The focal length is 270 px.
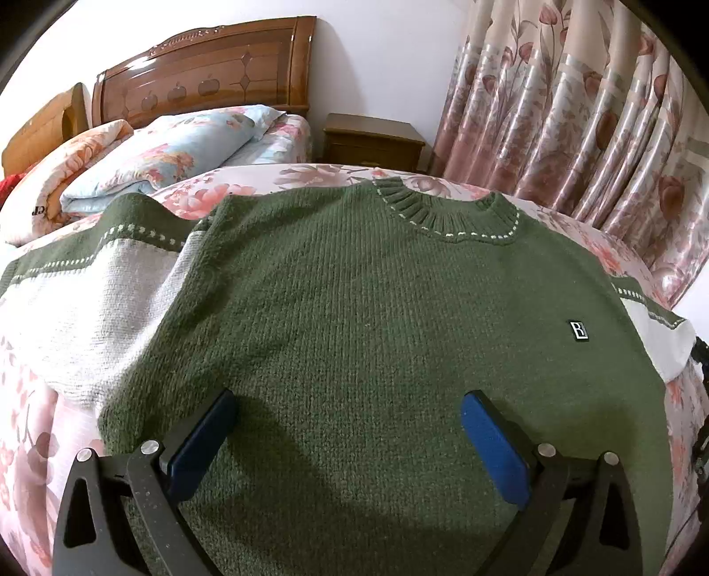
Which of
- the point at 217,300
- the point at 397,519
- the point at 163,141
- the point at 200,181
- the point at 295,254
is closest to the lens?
the point at 397,519

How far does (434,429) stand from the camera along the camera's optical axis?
0.367ft

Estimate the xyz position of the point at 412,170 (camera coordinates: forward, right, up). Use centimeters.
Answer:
(116.8, 30.5, 66.7)

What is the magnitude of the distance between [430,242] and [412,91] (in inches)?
57.09

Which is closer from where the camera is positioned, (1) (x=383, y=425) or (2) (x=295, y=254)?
(1) (x=383, y=425)

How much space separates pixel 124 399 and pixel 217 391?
49 mm

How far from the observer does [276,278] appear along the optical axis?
15.2cm

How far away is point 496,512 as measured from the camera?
86mm

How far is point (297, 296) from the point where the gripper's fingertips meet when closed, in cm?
5.3

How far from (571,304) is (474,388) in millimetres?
132

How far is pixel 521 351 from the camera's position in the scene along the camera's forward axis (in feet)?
0.47

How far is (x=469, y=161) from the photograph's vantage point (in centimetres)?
91.8

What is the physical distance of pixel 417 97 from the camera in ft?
3.62

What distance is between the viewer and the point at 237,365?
0.388 feet

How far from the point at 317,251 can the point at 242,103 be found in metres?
1.43

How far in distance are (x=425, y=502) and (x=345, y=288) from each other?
118mm

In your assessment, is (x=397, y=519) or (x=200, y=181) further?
(x=200, y=181)

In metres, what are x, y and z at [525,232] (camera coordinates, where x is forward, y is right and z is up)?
(0.209, 0.165, 0.072)

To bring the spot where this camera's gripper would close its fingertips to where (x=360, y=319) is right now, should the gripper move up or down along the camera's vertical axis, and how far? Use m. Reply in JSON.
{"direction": "up", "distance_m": 0.029}

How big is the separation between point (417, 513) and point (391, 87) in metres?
1.61

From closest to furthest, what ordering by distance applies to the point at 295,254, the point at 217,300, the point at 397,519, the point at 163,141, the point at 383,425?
the point at 397,519
the point at 383,425
the point at 217,300
the point at 295,254
the point at 163,141

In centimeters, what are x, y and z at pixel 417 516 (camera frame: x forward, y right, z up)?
(8.6, 2.8, -8.6)

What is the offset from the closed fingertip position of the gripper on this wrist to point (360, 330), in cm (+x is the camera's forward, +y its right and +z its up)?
(0.9, 0.6, 2.4)

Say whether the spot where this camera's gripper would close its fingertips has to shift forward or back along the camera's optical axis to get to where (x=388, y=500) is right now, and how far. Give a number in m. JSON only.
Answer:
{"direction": "back", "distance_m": 0.040}

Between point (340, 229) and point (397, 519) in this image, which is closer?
point (397, 519)

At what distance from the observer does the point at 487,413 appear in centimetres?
9.1

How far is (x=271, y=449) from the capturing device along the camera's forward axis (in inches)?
3.90
